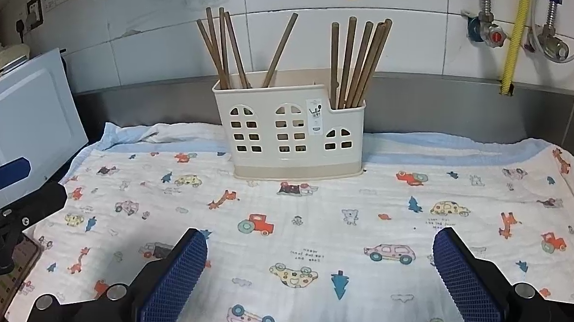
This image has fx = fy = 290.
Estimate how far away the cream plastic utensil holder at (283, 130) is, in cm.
38.8
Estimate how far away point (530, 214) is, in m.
0.316
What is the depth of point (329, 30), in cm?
44.5
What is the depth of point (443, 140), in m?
0.480
